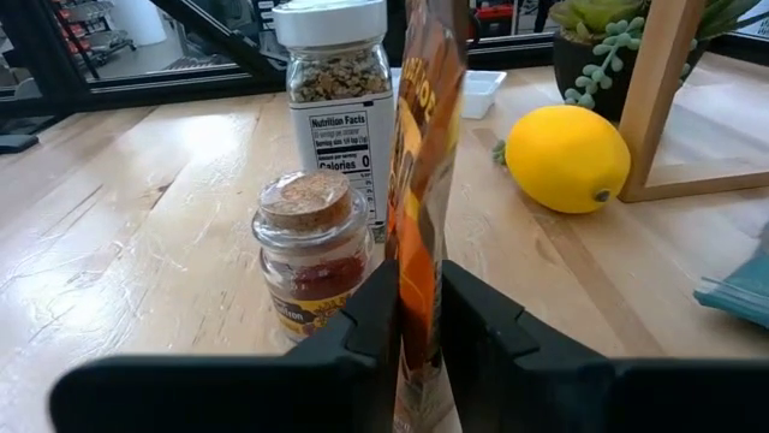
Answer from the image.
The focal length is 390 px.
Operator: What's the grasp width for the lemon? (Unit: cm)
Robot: 5.9 cm
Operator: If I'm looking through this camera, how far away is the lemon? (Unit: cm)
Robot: 17.9 cm
